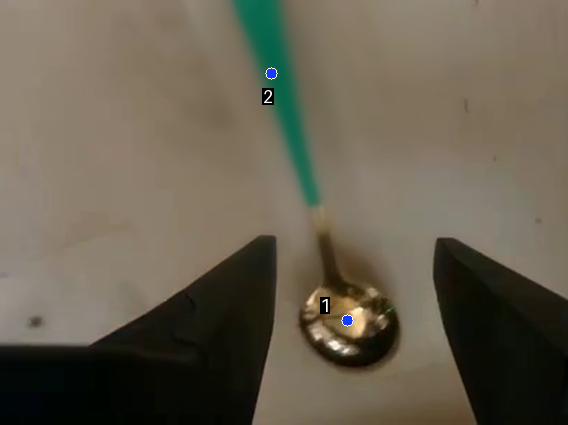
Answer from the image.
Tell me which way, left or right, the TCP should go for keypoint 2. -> left
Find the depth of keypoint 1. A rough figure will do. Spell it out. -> sixteen centimetres
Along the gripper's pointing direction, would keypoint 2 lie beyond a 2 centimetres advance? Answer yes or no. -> yes
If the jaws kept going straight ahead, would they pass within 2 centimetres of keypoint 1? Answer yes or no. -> no
